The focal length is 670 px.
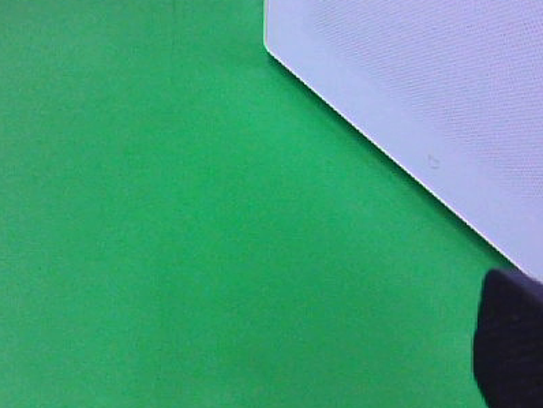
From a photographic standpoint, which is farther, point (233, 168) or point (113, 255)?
point (233, 168)

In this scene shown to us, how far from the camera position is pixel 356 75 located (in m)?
0.468

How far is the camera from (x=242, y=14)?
603mm

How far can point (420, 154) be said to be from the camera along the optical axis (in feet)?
1.483

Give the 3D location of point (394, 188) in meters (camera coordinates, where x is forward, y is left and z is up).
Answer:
(0.474, -0.084, 0.011)

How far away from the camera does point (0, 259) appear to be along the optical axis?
1.418 feet

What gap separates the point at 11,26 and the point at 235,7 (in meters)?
0.207

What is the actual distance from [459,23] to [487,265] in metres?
0.154

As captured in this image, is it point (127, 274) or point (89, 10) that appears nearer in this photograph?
point (127, 274)

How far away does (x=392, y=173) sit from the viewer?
0.483 meters

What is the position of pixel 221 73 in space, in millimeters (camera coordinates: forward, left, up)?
(551, 41, 109)

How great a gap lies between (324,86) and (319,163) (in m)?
0.063

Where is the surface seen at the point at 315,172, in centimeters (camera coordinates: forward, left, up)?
(48.2, -3.1, 2.2)

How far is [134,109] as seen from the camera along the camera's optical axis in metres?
0.523

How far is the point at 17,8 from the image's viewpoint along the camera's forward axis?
0.610 m

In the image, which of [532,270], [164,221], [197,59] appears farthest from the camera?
[197,59]

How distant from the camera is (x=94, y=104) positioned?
52.8 centimetres

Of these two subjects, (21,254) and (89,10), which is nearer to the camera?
(21,254)

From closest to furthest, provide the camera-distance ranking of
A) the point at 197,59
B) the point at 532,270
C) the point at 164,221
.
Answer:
the point at 532,270 < the point at 164,221 < the point at 197,59

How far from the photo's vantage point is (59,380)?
1.257ft

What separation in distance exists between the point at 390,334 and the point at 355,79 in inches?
6.90

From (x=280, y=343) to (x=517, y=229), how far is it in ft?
0.500

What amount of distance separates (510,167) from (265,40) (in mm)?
242
